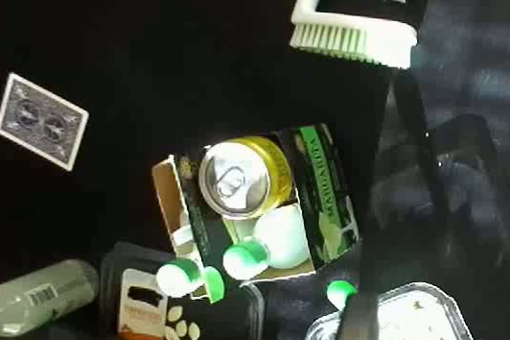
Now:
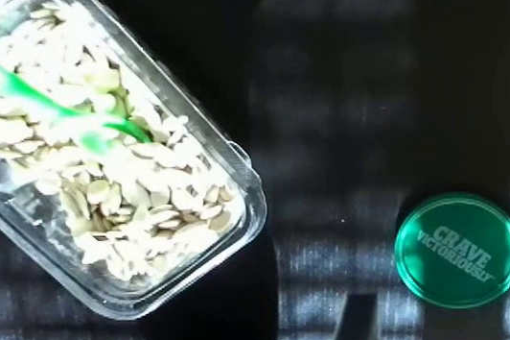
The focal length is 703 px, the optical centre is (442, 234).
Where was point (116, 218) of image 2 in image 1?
out of view
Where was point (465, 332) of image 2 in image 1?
out of view
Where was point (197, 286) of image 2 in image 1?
out of view
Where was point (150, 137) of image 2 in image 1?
out of view
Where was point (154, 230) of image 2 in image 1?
out of view
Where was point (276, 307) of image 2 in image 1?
out of view
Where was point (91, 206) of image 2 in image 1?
out of view
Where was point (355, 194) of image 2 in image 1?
out of view
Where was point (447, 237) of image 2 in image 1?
out of view
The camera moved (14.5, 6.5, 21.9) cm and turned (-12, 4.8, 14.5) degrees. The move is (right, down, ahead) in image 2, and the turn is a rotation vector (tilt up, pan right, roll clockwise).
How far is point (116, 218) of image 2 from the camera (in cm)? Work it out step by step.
In image 1: out of view, so can't triangulate
Depth by eye ~ 43.5 cm
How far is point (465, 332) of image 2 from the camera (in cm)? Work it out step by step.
In image 1: out of view, so can't triangulate
Depth by eye ~ 52.2 cm
